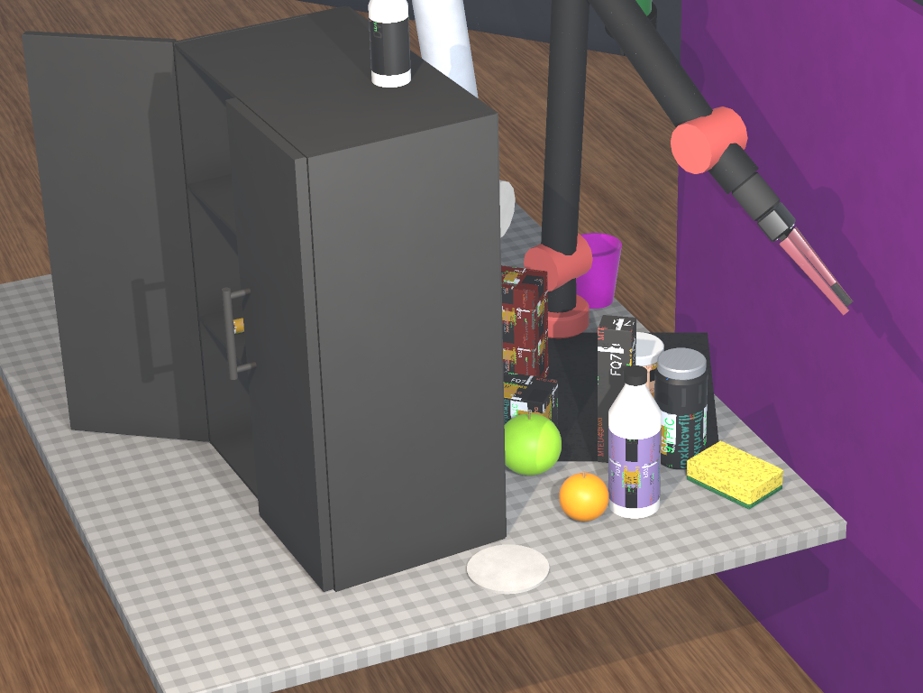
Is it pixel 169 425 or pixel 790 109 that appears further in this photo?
pixel 790 109

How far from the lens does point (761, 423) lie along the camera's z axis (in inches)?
155.13

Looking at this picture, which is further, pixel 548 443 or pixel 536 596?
pixel 548 443

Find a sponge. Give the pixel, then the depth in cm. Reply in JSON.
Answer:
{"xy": [735, 475], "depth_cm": 302.0}

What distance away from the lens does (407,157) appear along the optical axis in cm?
264.7

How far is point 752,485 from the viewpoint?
3.00 m

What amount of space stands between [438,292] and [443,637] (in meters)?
0.42

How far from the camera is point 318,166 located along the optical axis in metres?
2.60

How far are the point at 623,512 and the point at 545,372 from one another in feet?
1.22

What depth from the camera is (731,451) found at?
120.88 inches

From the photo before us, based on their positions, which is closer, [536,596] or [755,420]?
[536,596]

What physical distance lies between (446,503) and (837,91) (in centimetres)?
99.6

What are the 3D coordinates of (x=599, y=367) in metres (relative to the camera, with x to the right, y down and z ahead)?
(0.181, 0.028, 3.043)

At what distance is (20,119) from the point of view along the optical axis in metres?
6.17

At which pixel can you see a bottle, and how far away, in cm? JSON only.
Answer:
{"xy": [635, 448], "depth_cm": 294.4}

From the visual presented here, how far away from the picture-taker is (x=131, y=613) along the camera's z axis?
284.1 centimetres

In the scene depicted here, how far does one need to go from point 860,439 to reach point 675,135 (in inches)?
31.77

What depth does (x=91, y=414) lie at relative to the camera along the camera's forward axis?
3.20 m

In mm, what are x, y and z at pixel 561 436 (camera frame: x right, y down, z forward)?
(136, 122, 3175)
